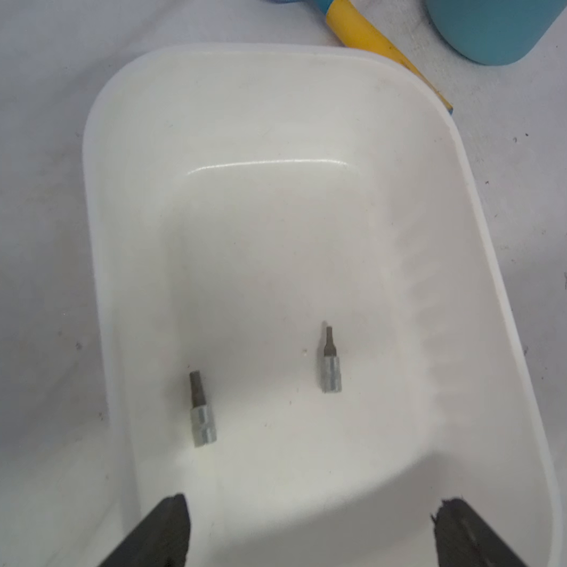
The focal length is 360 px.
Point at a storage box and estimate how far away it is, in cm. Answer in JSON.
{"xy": [258, 111], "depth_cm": 18.4}
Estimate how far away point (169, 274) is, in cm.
18.8
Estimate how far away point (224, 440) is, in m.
0.182
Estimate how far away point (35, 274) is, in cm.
17.8
